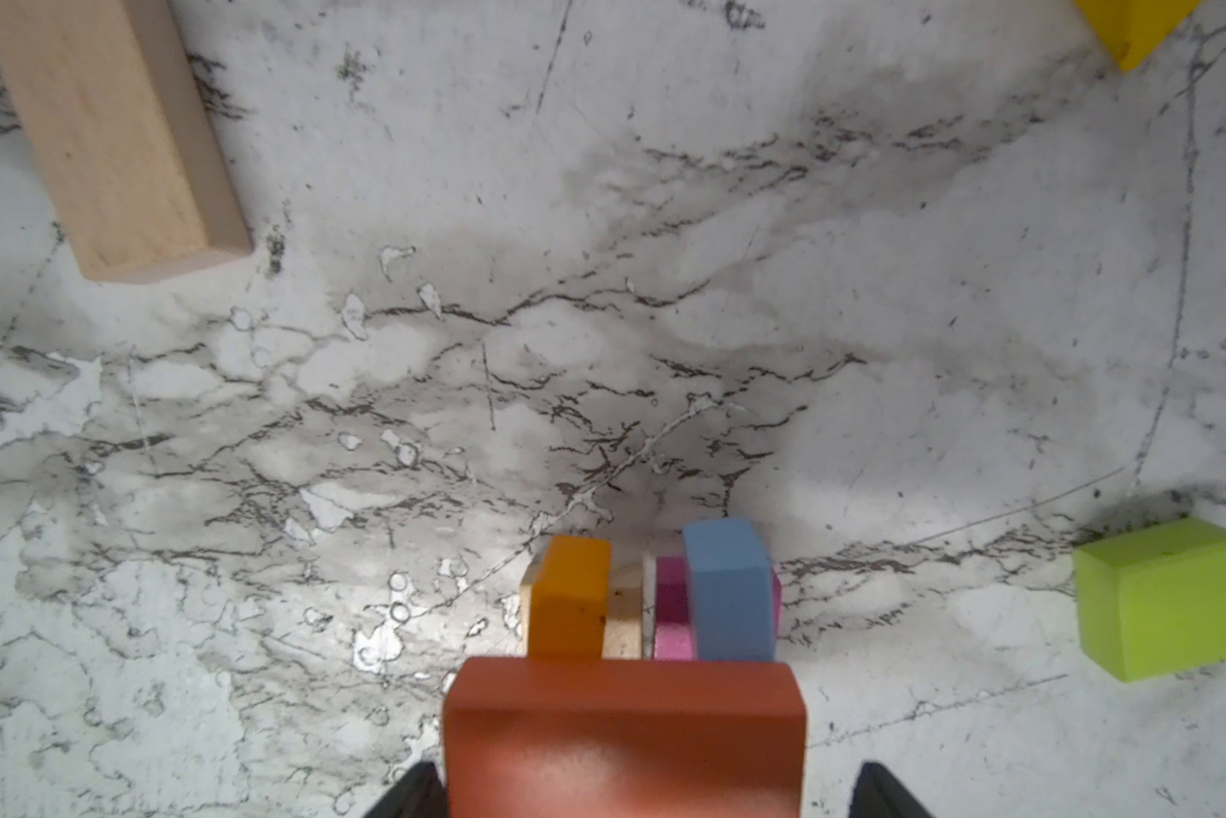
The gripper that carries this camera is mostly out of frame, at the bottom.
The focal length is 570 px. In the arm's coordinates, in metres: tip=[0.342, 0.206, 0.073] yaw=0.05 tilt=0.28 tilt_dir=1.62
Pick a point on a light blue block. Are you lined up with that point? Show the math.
Light blue block: at (730, 591)
Going straight down, the gripper lands at: (646, 800)
Error right in the image ≈ 0.015 m
Error up in the image ≈ 0.028 m
Image right, in the arm's axes = (cos(yaw), sin(yaw)) = (cos(0.05), sin(0.05)) = (0.999, 0.050)
Image up, in the arm's axes = (-sin(yaw), cos(yaw)) = (-0.050, 0.999)
Move = error right * image right + error up * image up = 0.015 * (0.999, 0.050) + 0.028 * (-0.050, 0.999) = (0.014, 0.029) m
New position = tip + move = (0.342, 0.206) + (0.014, 0.029) = (0.356, 0.235) m
Distance to move = sqrt(0.014^2 + 0.029^2) = 0.032 m
Lined up (within 0.02 m)? 0.032 >= 0.02, so no
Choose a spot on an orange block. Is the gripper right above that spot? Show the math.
Orange block: at (570, 600)
Going straight down, the gripper lands at: (646, 800)
Error right in the image ≈ -0.014 m
Error up in the image ≈ 0.026 m
Image right, in the arm's axes = (cos(yaw), sin(yaw)) = (cos(0.05), sin(0.05)) = (0.999, 0.050)
Image up, in the arm's axes = (-sin(yaw), cos(yaw)) = (-0.050, 0.999)
Move = error right * image right + error up * image up = -0.014 * (0.999, 0.050) + 0.026 * (-0.050, 0.999) = (-0.015, 0.025) m
New position = tip + move = (0.342, 0.206) + (-0.015, 0.025) = (0.327, 0.231) m
Distance to move = sqrt((-0.015)^2 + 0.025^2) = 0.029 m
Lined up (within 0.02 m)? 0.029 >= 0.02, so no
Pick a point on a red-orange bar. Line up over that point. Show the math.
Red-orange bar: at (623, 761)
Going straight down, the gripper lands at: (646, 800)
Error right in the image ≈ -0.004 m
Error up in the image ≈ 0.006 m
Image right, in the arm's axes = (cos(yaw), sin(yaw)) = (cos(0.05), sin(0.05)) = (0.999, 0.050)
Image up, in the arm's axes = (-sin(yaw), cos(yaw)) = (-0.050, 0.999)
Move = error right * image right + error up * image up = -0.004 * (0.999, 0.050) + 0.006 * (-0.050, 0.999) = (-0.004, 0.006) m
New position = tip + move = (0.342, 0.206) + (-0.004, 0.006) = (0.338, 0.212) m
Distance to move = sqrt((-0.004)^2 + 0.006^2) = 0.007 m
Already lined up (within 0.02 m)? 0.007 < 0.02, so yes
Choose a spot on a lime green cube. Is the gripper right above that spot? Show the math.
Lime green cube: at (1160, 600)
Going straight down, the gripper lands at: (646, 800)
Error right in the image ≈ 0.122 m
Error up in the image ≈ 0.014 m
Image right, in the arm's axes = (cos(yaw), sin(yaw)) = (cos(0.05), sin(0.05)) = (0.999, 0.050)
Image up, in the arm's axes = (-sin(yaw), cos(yaw)) = (-0.050, 0.999)
Move = error right * image right + error up * image up = 0.122 * (0.999, 0.050) + 0.014 * (-0.050, 0.999) = (0.121, 0.020) m
New position = tip + move = (0.342, 0.206) + (0.121, 0.020) = (0.463, 0.226) m
Distance to move = sqrt(0.121^2 + 0.020^2) = 0.123 m
Lined up (within 0.02 m)? 0.123 >= 0.02, so no
